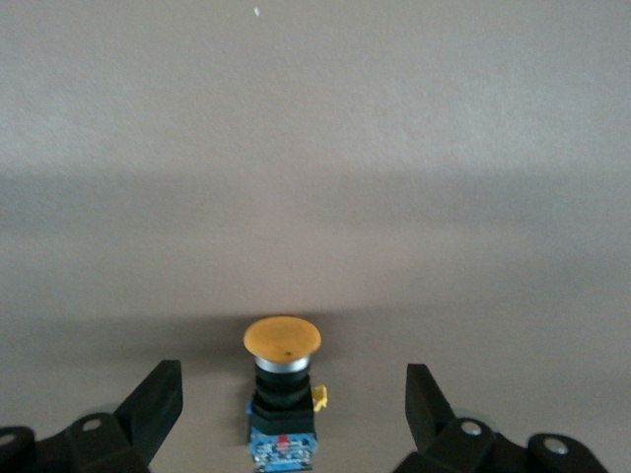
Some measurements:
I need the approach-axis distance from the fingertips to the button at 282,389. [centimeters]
2.5 centimeters in the pointing direction.
